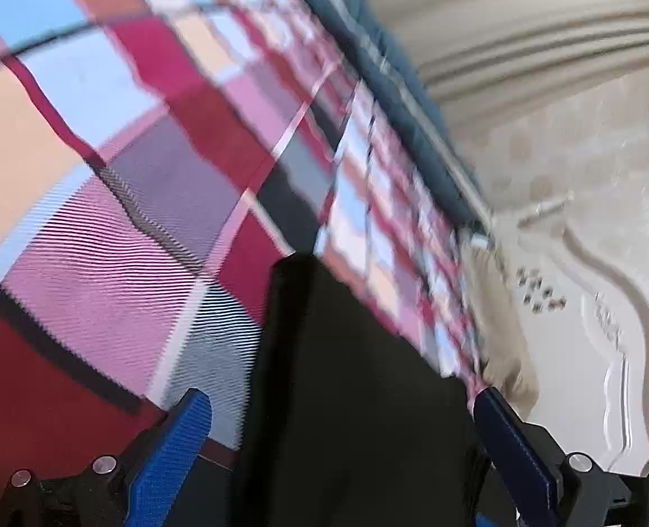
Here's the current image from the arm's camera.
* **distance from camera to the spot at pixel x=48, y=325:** 75 millimetres
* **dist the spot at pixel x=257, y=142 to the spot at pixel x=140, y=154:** 98 millimetres
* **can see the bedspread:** yes
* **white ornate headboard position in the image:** x=593, y=343
